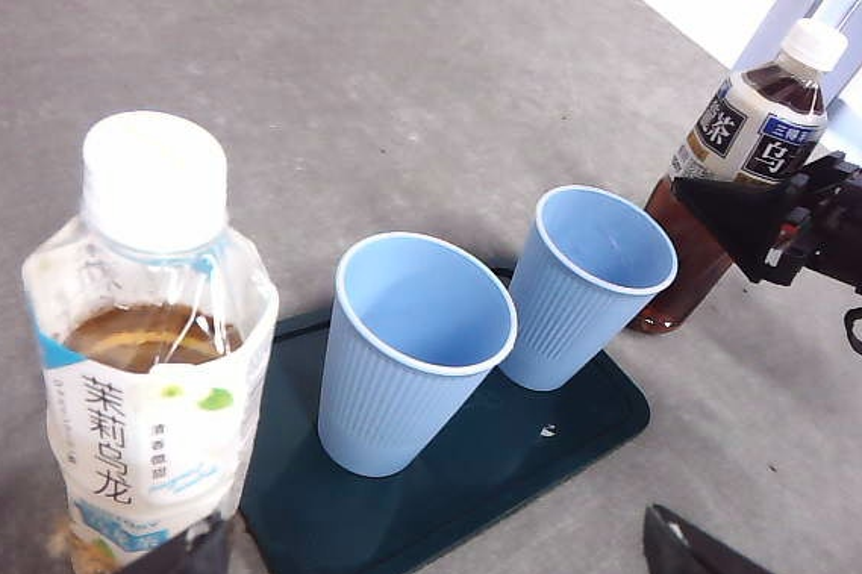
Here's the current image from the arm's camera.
For the pale tea bottle at (x=147, y=350), what's the left/right correction for the gripper?
left by 0.072 m
The pale tea bottle at (x=147, y=350) — how far ahead of the fingertips along the approach axis?
0.054 m
Wrist camera view: which way, up or down, to aim the gripper at the pale tea bottle at (x=147, y=350)?
up
